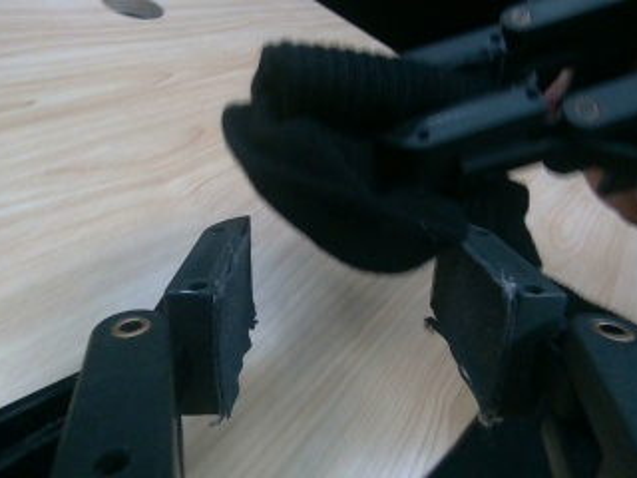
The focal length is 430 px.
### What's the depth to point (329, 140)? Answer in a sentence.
The image puts point (329, 140) at a depth of 0.104 meters.

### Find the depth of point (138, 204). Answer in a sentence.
Along the camera's viewing axis, point (138, 204) is 0.214 meters out.

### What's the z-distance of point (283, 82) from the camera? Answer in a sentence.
In camera coordinates, point (283, 82) has a depth of 0.107 meters.

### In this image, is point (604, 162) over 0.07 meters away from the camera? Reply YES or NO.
YES.

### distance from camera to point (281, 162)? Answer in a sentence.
The image puts point (281, 162) at a depth of 0.101 meters.

